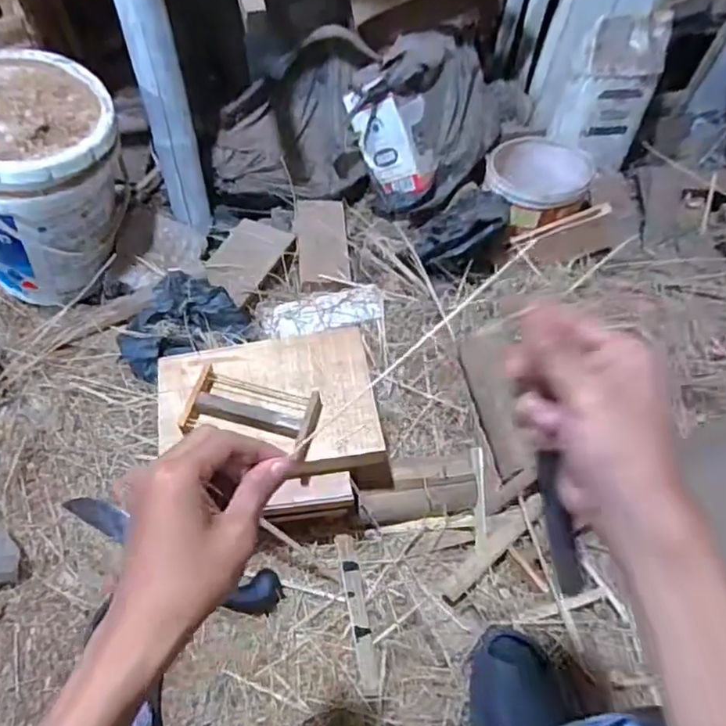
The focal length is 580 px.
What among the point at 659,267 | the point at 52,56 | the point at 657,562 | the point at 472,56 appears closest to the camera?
the point at 657,562

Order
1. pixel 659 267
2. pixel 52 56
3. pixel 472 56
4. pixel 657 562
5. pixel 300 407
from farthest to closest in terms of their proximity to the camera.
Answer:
pixel 472 56, pixel 659 267, pixel 52 56, pixel 300 407, pixel 657 562

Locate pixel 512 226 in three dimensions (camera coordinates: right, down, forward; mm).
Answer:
(246, -233, 1102)

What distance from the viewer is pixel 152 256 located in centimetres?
108.8

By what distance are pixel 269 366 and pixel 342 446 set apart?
15.1cm

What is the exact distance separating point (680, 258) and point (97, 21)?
4.067 feet

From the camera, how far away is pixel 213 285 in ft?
3.36

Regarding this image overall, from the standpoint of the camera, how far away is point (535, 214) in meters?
1.09

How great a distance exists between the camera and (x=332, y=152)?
3.993ft

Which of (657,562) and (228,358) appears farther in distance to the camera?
(228,358)

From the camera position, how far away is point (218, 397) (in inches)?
29.57

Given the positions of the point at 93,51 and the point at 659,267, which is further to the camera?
the point at 93,51

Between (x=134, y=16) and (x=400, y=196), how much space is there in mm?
569

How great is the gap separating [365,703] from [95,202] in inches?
34.21

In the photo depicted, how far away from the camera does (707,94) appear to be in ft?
4.42

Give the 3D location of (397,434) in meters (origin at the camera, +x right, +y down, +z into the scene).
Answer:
(0.047, 0.117, 0.945)

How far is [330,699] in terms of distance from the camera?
68.9cm

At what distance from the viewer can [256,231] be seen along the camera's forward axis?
1145mm

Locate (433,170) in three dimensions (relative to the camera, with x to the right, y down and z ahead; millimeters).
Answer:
(124, -371, 1214)

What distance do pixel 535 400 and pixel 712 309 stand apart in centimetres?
83.7

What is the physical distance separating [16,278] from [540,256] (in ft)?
3.09

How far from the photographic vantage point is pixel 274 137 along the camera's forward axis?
4.083 feet

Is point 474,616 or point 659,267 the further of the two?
point 659,267
